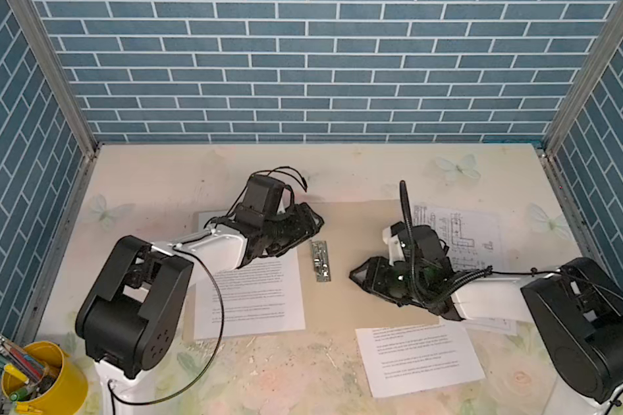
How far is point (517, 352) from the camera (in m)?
0.899
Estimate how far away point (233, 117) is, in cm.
121.7
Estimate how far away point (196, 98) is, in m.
1.170
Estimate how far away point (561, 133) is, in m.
1.251
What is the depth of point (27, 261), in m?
1.013
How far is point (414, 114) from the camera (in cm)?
120.9
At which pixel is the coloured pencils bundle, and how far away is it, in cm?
(23, 375), 75.7 cm
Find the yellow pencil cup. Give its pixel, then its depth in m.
(48, 385), 0.739 m
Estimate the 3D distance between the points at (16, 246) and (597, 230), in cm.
124.2
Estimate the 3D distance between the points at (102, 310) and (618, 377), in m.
0.547
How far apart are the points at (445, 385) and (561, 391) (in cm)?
32.8
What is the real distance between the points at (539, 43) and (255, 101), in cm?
65.0
